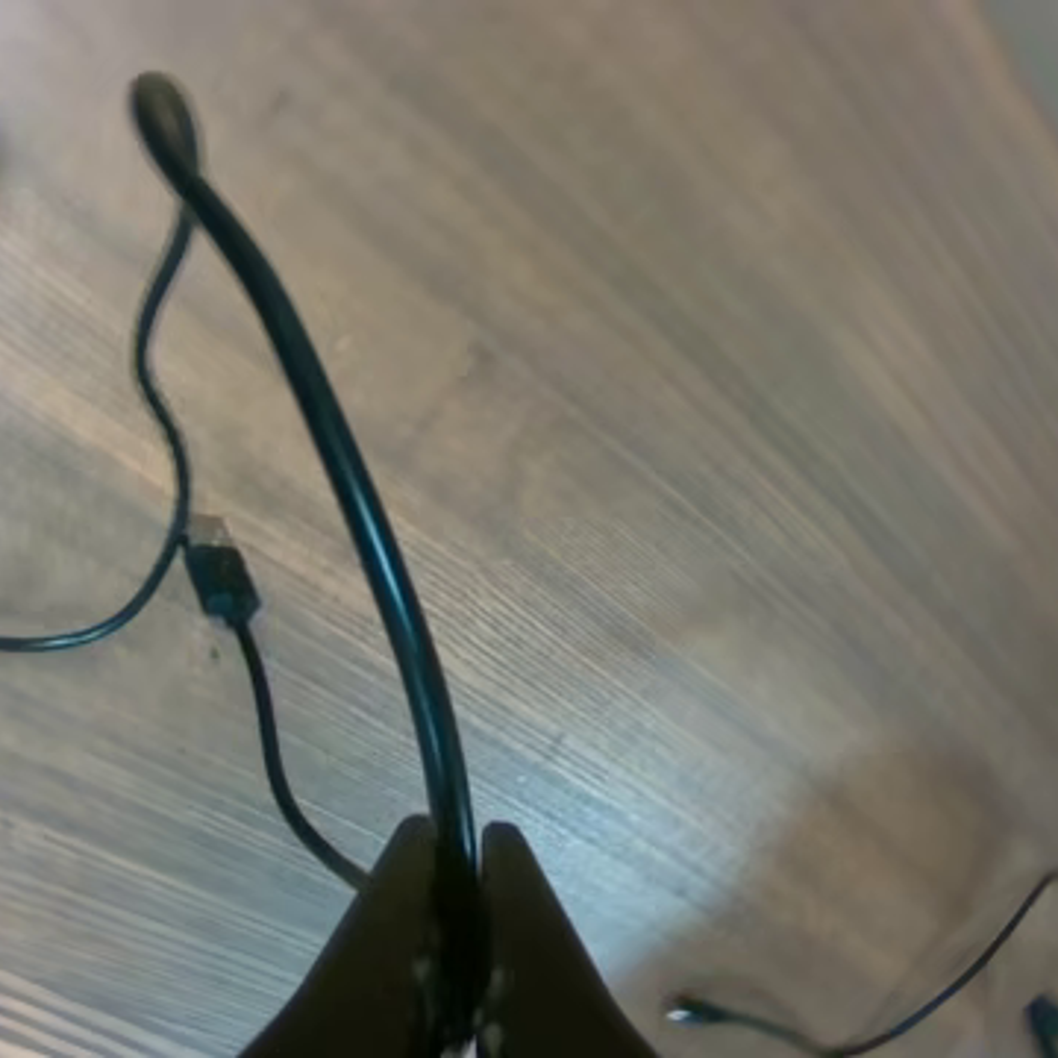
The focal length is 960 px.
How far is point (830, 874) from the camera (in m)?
0.410
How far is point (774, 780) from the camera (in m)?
0.388
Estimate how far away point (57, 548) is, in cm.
24.4
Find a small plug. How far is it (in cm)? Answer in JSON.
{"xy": [216, 562], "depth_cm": 26.5}
